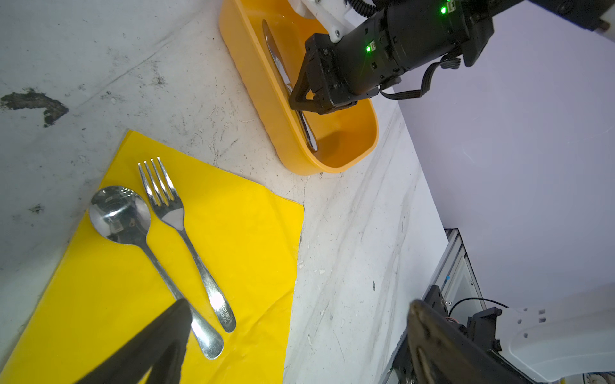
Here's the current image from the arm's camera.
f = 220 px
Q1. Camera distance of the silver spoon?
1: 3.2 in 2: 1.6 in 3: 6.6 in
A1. 3

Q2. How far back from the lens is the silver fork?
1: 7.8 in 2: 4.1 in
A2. 1

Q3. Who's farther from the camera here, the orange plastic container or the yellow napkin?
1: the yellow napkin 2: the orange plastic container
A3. 2

